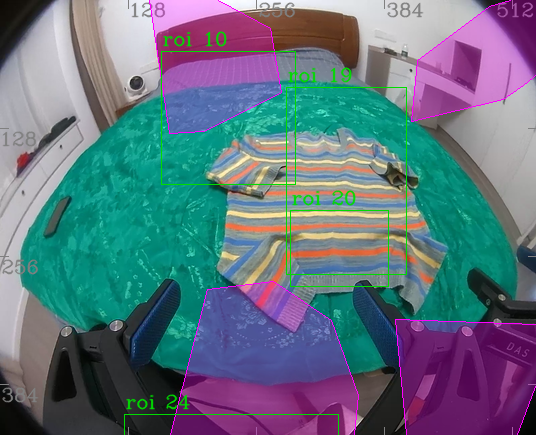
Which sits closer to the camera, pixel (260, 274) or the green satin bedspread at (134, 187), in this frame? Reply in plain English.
Looking at pixel (260, 274) and the green satin bedspread at (134, 187), what sits nearer the lens is pixel (260, 274).
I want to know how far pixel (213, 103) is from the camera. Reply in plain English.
The distance from the camera to pixel (213, 103) is 0.736 meters.
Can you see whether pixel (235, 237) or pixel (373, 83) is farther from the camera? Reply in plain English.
Between pixel (235, 237) and pixel (373, 83), the one lying at greater depth is pixel (373, 83).
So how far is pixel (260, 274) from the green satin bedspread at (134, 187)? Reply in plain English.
The real-world distance between pixel (260, 274) and the green satin bedspread at (134, 187) is approximately 0.361 meters.
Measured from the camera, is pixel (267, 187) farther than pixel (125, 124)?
nope
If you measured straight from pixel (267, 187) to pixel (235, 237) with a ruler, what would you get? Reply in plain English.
The 3D distance between pixel (267, 187) and pixel (235, 237) comes to 0.115 meters.
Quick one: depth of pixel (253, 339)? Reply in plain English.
Pixel (253, 339) lies at roughly 0.226 meters from the camera.
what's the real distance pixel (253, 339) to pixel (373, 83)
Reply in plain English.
distance from pixel (253, 339) to pixel (373, 83) is roughly 2.098 meters
